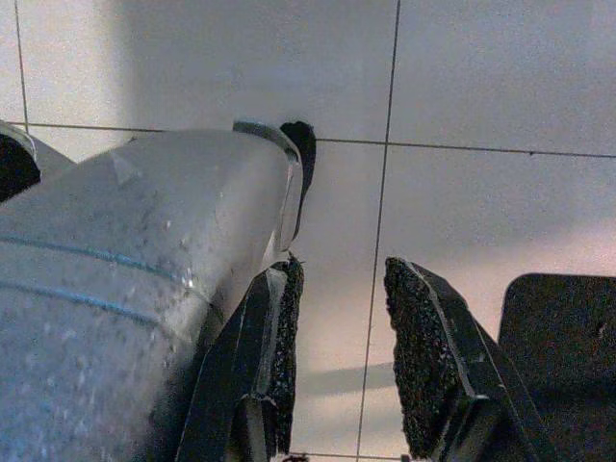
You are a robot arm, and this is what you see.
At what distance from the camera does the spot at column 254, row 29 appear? The camera is 56.9 cm from the spot at column 254, row 29.
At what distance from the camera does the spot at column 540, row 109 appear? The camera is 59.0 cm from the spot at column 540, row 109.
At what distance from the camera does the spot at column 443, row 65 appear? The camera is 57.9 cm from the spot at column 443, row 65.
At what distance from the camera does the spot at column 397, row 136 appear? The camera is 59.9 cm from the spot at column 397, row 136.
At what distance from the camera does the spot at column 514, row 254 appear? The camera is 63.3 cm from the spot at column 514, row 254.
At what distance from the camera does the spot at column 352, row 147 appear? The camera is 60.7 cm from the spot at column 352, row 147.
